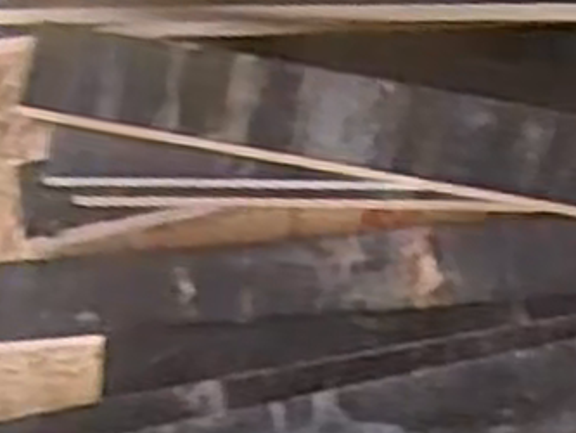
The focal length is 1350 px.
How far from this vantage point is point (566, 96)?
683 millimetres

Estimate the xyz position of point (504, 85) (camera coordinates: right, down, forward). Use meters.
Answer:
(0.111, -0.067, 0.685)

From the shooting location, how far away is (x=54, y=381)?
0.705 meters

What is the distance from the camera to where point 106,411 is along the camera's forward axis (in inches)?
25.90

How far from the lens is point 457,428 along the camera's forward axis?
597mm

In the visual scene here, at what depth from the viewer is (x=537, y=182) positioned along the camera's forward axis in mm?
650

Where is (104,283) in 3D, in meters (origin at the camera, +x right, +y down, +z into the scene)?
(-0.092, 0.034, 0.708)

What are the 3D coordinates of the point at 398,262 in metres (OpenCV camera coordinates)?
(0.057, 0.023, 0.691)

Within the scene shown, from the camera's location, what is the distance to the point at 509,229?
694 mm

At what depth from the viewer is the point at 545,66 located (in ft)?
2.239

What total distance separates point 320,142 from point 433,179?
5.8 cm

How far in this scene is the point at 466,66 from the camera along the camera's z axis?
2.253 ft

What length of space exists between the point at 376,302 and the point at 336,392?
7.9cm

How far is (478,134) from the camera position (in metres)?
0.659
